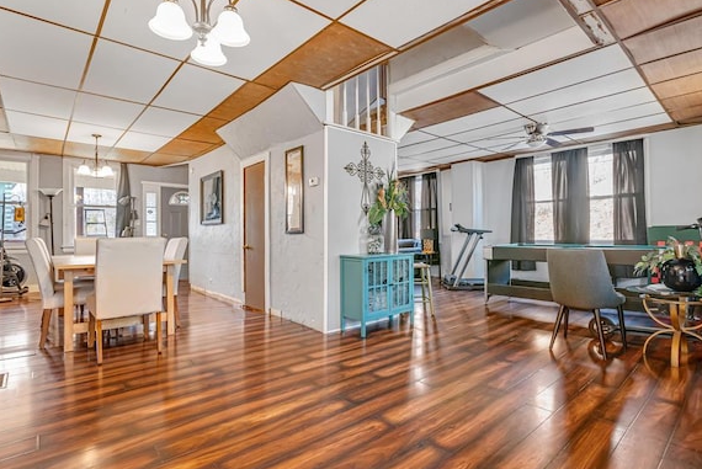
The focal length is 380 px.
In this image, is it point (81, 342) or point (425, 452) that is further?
point (81, 342)

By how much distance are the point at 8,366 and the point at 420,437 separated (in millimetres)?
3402

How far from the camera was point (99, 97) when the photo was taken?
416 centimetres

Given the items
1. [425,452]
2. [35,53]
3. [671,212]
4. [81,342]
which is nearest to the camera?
[425,452]

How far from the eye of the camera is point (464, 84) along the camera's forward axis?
13.0 feet

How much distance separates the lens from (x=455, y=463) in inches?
71.2

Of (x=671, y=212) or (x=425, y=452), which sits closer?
(x=425, y=452)

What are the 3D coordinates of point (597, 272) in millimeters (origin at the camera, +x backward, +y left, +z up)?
(-3421, -2235, -345)

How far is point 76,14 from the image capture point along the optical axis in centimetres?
258

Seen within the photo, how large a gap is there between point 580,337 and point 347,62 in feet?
11.9

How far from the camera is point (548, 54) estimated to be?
10.9ft

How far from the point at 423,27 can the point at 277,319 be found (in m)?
3.68

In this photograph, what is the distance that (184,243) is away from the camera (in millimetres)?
4822

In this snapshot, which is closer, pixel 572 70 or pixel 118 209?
pixel 572 70

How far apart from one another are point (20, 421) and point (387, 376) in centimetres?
233

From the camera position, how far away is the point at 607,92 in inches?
163

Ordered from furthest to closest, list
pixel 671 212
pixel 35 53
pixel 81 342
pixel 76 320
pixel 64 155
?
pixel 64 155 > pixel 671 212 > pixel 76 320 > pixel 81 342 > pixel 35 53

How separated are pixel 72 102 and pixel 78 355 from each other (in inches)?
113

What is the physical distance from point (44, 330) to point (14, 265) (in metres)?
4.28

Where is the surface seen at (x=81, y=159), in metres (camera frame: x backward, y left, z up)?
(-7.55, 5.43, 1.52)

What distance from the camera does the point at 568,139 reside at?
6.03 meters

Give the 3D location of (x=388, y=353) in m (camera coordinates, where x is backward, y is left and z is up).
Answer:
(-3.45, -0.34, -1.09)

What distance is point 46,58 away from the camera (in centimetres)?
323
